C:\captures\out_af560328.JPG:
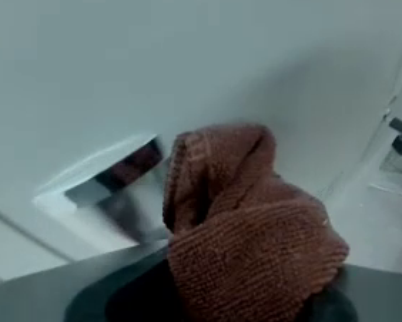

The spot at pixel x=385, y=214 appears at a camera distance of 0.714 m.
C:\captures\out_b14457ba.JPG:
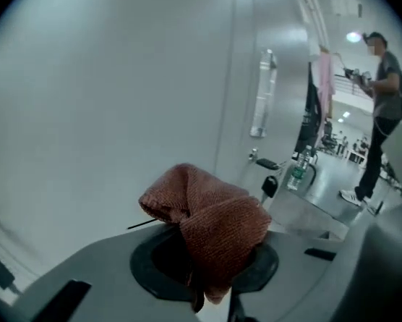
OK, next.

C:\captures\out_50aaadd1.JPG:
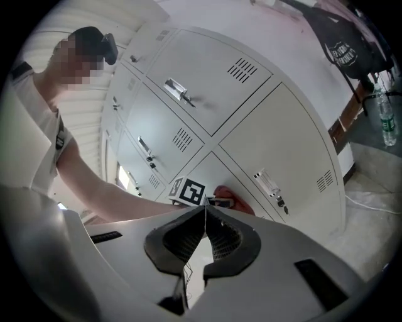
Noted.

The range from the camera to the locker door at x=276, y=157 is 0.235 m.
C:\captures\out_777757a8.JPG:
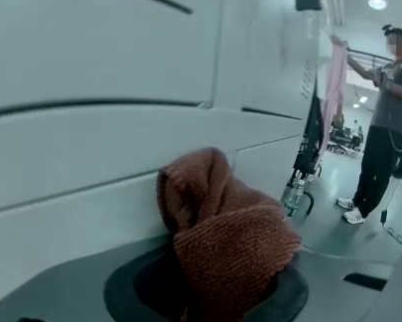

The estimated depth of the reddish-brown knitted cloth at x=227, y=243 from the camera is 0.067 m.
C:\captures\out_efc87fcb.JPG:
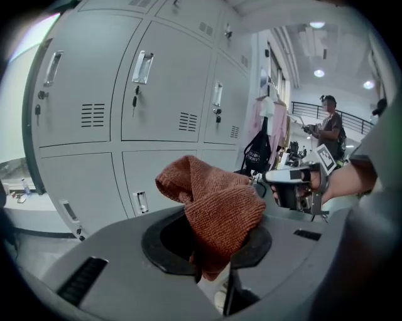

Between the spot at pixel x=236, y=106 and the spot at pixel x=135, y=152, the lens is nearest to the spot at pixel x=135, y=152.
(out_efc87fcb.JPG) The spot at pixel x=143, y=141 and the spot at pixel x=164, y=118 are 0.095 m apart.
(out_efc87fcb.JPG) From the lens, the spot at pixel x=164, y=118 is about 0.271 m away.
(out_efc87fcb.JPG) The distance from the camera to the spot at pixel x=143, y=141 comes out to 0.257 m.
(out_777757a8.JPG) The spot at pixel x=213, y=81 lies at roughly 0.086 m from the camera.
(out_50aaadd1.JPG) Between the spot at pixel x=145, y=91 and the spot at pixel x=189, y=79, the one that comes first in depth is the spot at pixel x=189, y=79.
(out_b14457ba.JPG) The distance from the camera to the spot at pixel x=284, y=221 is 0.662 m.
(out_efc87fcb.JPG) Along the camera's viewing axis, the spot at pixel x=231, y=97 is 0.404 m out.
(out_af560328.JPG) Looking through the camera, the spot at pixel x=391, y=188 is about 0.778 m away.
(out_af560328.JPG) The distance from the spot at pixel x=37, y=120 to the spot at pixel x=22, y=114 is 0.006 m.
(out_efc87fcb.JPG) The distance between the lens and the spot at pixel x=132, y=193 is 0.272 m.
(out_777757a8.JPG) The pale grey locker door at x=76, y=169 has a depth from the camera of 0.052 m.
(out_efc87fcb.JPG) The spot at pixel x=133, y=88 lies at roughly 0.192 m from the camera.
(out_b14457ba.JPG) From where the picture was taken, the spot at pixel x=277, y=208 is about 0.706 m away.
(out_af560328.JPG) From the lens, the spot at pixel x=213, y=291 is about 0.068 m away.
